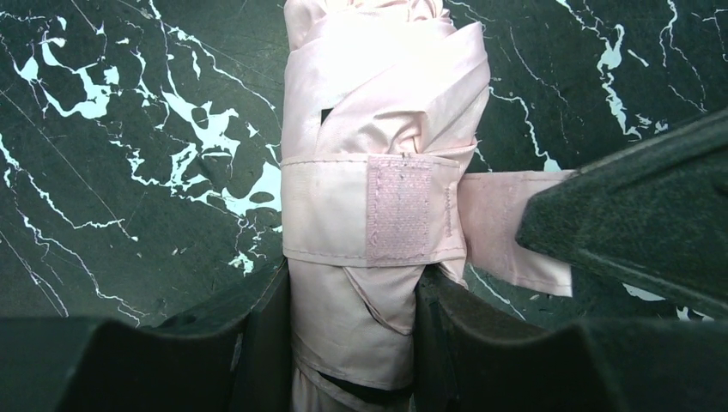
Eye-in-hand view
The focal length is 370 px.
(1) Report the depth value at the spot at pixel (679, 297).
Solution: The spot at pixel (679, 297) sits about 7 centimeters away.
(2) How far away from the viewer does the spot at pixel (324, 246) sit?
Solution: It's about 10 centimeters away.
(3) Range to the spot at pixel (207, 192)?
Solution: Close to 16 centimeters.
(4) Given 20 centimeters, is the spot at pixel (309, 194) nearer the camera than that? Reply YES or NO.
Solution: YES.
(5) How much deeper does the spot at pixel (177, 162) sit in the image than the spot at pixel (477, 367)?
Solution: The spot at pixel (177, 162) sits 10 centimeters further back.
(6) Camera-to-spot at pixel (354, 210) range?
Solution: The depth is 10 centimeters.
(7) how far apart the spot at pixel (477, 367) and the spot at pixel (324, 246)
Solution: 5 centimeters or so.
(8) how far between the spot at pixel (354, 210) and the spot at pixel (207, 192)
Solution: approx 9 centimeters
